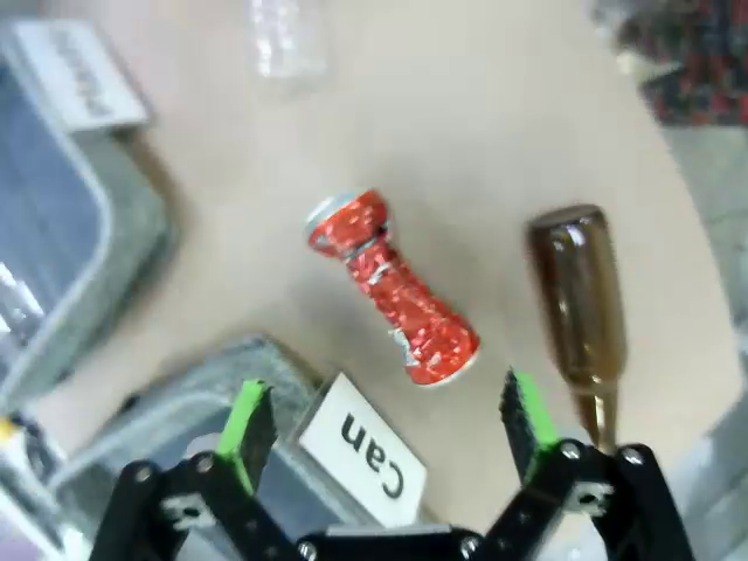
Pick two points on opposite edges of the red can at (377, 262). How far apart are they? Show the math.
True size ≈ 13.5 cm
Edges: (328, 199), (462, 372)
Size in pixels = √((462 − 328)² + (372 − 199)²) = 219 px
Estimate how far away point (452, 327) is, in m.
0.243
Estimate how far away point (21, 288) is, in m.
0.271
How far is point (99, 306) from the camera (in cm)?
21.6
